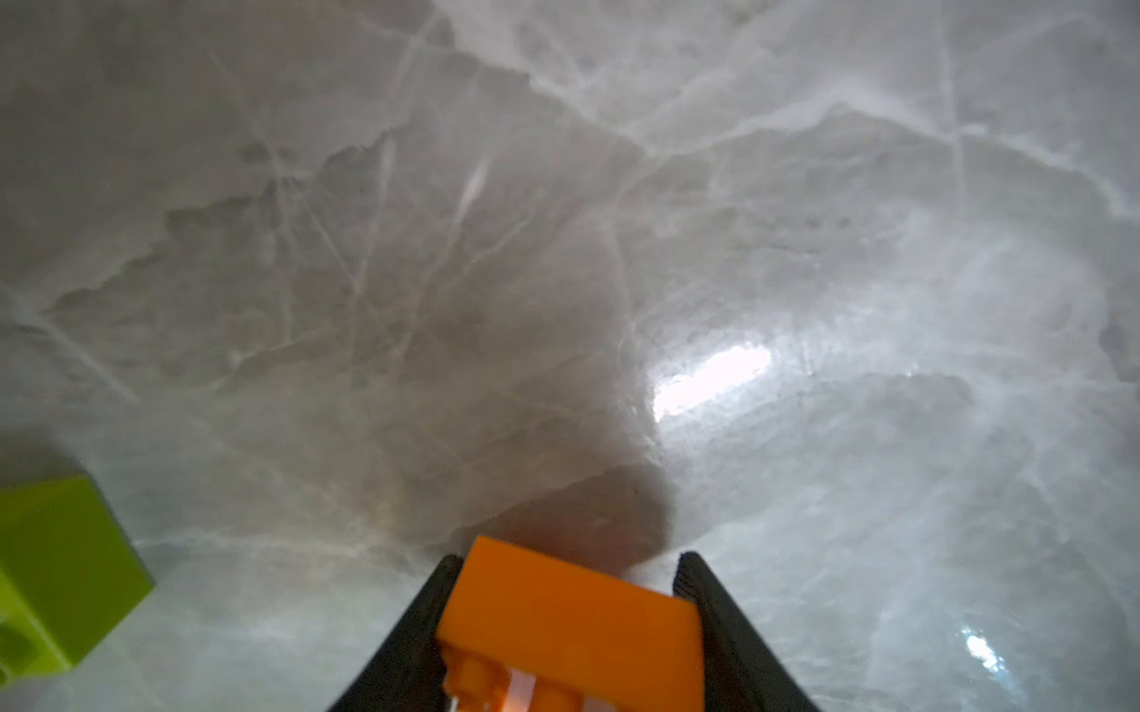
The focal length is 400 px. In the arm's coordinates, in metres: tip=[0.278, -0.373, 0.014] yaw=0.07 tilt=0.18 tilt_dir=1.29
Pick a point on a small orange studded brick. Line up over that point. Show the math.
Small orange studded brick: pixel (567, 623)
Spot straight below the gripper: (565, 552)
Offset right in the image ≈ -0.001 m
Offset up in the image ≈ 0.013 m, after correcting for the viewing angle (in raw pixels, the point is below the landing spot)
Image right, in the arm's axes = (cos(yaw), sin(yaw)) = (cos(0.07), sin(0.07)) = (0.998, 0.070)
Image up, in the arm's axes = (-sin(yaw), cos(yaw)) = (-0.070, 0.998)
Move = offset right × image right + offset up × image up = -0.001 × (0.998, 0.070) + 0.013 × (-0.070, 0.998) = (-0.002, 0.013) m
Target = tip + move = (0.278, -0.373) + (-0.002, 0.013) = (0.276, -0.360) m
Length of the move = √((-0.002)² + 0.013²) = 0.013 m
Lined up already (within 0.02 m)? 0.013 < 0.02, so yes
